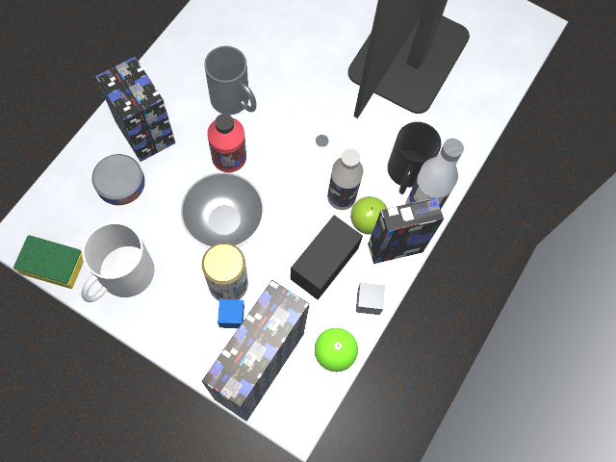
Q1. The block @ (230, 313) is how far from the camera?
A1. From the viewpoint of this photo, the block @ (230, 313) is 111.3 cm away.

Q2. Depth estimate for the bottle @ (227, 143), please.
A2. The bottle @ (227, 143) lies at roughly 115.0 cm from the camera.

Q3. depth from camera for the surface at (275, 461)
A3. The depth of the surface at (275, 461) is 196.0 cm.

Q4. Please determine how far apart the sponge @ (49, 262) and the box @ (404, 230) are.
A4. distance from the sponge @ (49, 262) to the box @ (404, 230) is roughly 57.2 cm

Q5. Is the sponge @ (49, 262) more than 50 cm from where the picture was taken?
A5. yes

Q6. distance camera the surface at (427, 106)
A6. Relative to the camera, the surface at (427, 106) sits at a depth of 129.2 cm.

